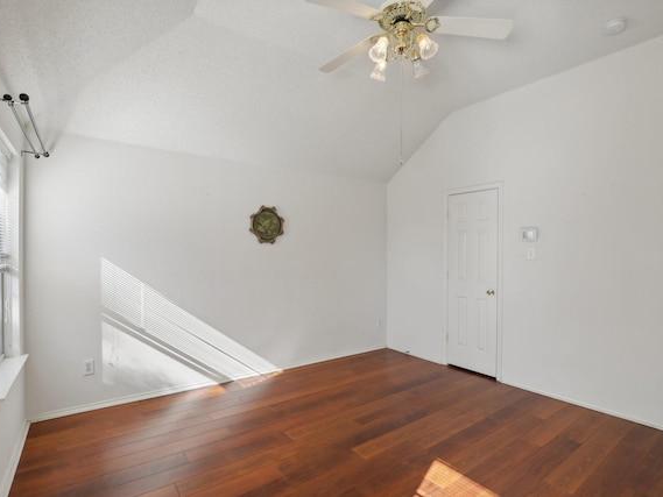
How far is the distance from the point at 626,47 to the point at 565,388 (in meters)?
2.88

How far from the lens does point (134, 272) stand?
3.01m

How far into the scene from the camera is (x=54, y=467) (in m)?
2.08

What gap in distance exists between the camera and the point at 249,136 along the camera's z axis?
3.36 meters

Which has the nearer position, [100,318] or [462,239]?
[100,318]

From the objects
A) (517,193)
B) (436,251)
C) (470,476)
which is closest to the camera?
(470,476)

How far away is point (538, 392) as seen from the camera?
3.32m

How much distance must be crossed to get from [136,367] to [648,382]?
164 inches

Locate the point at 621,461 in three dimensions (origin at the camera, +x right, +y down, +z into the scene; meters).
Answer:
(1.83, 1.35, 2.27)

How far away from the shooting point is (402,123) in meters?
3.91

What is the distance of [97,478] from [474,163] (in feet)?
13.7

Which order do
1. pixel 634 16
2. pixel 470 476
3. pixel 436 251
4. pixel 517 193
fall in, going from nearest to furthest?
1. pixel 470 476
2. pixel 634 16
3. pixel 517 193
4. pixel 436 251

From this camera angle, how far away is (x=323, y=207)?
4.29 m

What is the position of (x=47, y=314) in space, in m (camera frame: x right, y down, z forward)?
(-2.24, 0.52, 2.64)

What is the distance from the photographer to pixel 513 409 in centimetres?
298

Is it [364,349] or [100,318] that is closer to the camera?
[100,318]

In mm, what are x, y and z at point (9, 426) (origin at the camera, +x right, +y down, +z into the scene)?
(-1968, 1090, 2042)

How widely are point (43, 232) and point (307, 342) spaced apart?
9.07ft

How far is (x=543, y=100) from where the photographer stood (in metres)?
3.33

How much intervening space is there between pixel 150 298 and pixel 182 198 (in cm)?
97

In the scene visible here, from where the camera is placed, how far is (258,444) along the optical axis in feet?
7.85

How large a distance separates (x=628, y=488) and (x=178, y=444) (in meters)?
2.75

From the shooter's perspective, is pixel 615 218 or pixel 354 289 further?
pixel 354 289
